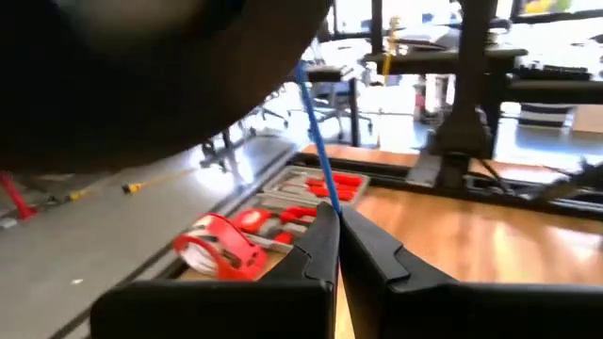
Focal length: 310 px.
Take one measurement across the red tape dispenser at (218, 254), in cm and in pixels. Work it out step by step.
Actual span ≈ 8.8 cm
Opposite edges: (203, 273), (239, 230)
Span in pixels = √((239 − 203)² + (273 − 230)²) = 56 px
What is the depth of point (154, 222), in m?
2.086
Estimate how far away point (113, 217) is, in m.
2.188
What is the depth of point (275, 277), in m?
0.060
